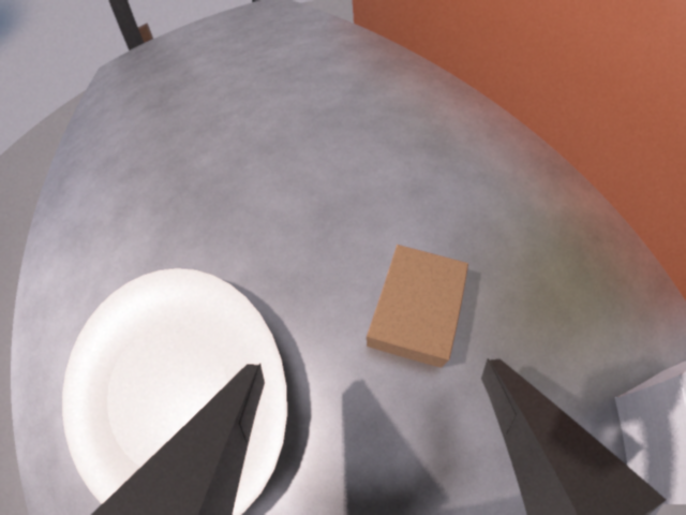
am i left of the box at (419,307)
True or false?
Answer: true
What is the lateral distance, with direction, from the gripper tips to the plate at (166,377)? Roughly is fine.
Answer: Looks like 13 centimeters left.
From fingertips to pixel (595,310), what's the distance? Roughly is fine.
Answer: 18 centimeters, roughly.
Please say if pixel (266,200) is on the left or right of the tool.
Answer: Left, no doubt.
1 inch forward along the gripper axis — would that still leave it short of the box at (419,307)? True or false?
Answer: true
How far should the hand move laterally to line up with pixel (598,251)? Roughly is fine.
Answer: Roughly 20 centimeters right for pixel (598,251).
